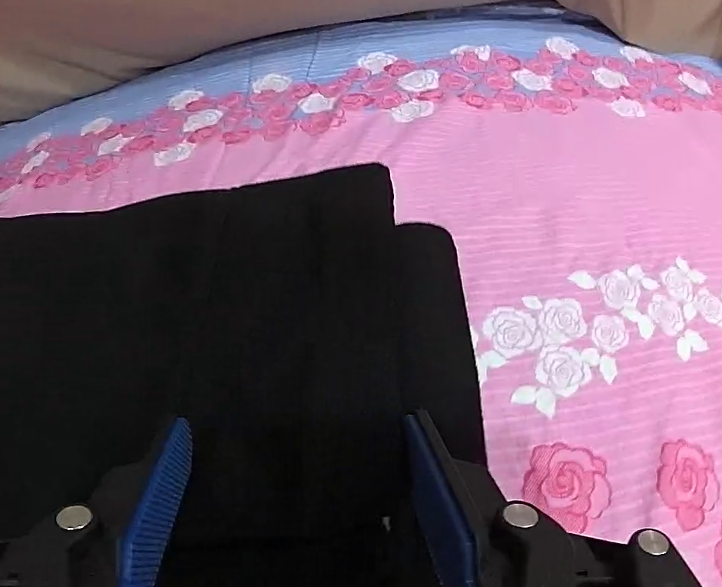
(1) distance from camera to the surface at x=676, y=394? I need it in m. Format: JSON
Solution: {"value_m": 0.173}
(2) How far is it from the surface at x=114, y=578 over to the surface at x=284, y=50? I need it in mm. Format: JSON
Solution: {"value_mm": 482}
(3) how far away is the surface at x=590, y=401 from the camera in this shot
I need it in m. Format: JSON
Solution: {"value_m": 0.179}
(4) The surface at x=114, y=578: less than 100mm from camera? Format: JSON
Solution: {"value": true}
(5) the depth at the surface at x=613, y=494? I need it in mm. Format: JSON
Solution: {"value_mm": 150}
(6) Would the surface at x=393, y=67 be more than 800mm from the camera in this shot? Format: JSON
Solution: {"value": false}
